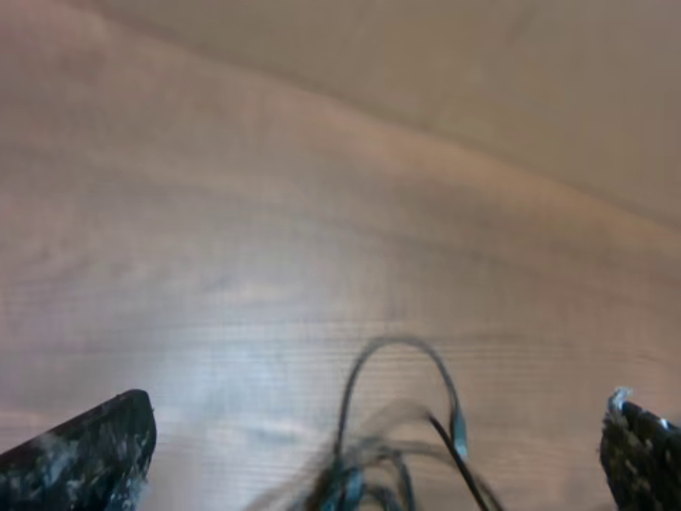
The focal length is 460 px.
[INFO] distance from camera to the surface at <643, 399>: 60.4 centimetres.
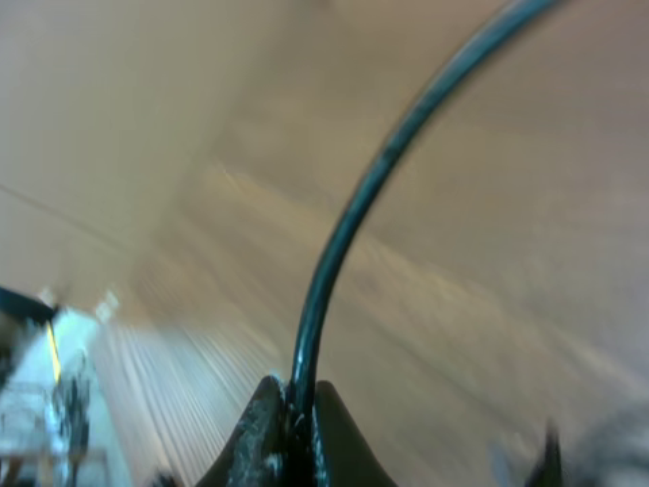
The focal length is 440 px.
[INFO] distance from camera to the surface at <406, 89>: 58.7 centimetres.
